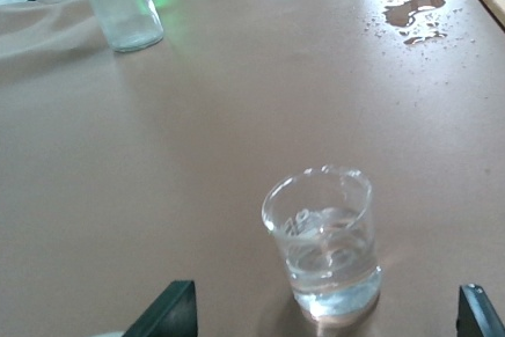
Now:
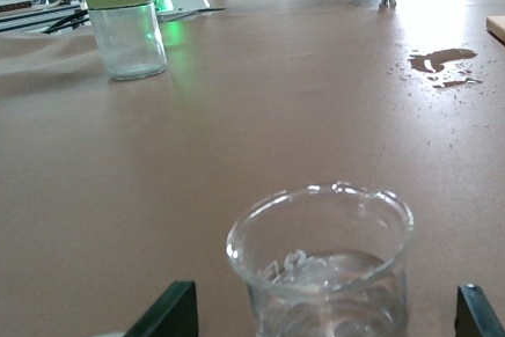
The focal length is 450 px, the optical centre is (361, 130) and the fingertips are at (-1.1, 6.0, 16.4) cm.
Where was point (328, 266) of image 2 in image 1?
[323, 217]
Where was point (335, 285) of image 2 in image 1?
[328, 234]
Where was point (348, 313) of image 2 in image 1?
[338, 244]
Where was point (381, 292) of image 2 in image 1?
[358, 231]
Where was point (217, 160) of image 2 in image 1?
[227, 131]
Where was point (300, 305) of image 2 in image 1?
[308, 244]
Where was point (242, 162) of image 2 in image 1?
[247, 132]
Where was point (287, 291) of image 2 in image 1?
[298, 239]
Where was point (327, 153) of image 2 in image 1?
[315, 117]
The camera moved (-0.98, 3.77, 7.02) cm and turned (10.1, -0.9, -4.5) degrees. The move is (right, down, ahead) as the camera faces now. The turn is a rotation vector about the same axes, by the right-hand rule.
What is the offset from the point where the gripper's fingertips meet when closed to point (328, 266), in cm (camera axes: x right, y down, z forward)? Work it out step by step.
Same point in image 1: (323, 217)
Lens distortion: small
Without the rotation = (323, 217) rotated by (-10.1, 0.9, 4.5) degrees = (318, 300)
Disparity in y = 300 - 266 = 34 px
Pixels from centre = 300 - 130 = 170 px
Depth = (focal length × move down - pixels from centre × move ahead) / disparity = (450 × 3.77 - 170 × 7.02) / 34 = (1696.5 - 1193.4) / 34 = 503.1 / 34 = 14.8 cm
Right of the camera = (x - centre x) × depth / focal length = (328 - 361) × 14.8 / 450 = -1.1 cm
Down from the camera = (y - centre y) × depth / focal length = (266 - 130) × 14.8 / 450 = 4.5 cm
From the fingertips = (right, down, depth) - fingertips = (-1.1, 4.5, 14.8) - (-1.1, 6.0, 16.4) = (0.0, -1.5, -1.6) cm
Would closing now pinch that exact spot? maybe
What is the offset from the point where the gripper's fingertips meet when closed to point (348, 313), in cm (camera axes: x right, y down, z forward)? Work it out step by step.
Same point in image 1: (338, 244)
Lens distortion: small
Without the rotation = (338, 244) rotated by (-10.1, 0.9, 4.5) degrees = (331, 331)
Disparity in y = 331 - 313 = 18 px
Pixels from centre = 331 - 130 = 201 px
Depth = (focal length × move down - pixels from centre × move ahead) / disparity = (450 × 3.77 - 201 × 7.02) / 18 = (1696.5 - 1411.02) / 18 = 285.48 / 18 = 15.9 cm
Right of the camera = (x - centre x) × depth / focal length = (348 - 361) × 15.9 / 450 = -0.5 cm
Down from the camera = (y - centre y) × depth / focal length = (313 - 130) × 15.9 / 450 = 6.5 cm
From the fingertips = (right, down, depth) - fingertips = (-0.5, 6.5, 15.9) - (-1.1, 6.0, 16.4) = (0.6, 0.5, -0.5) cm
Would closing now pinch that exact spot? yes
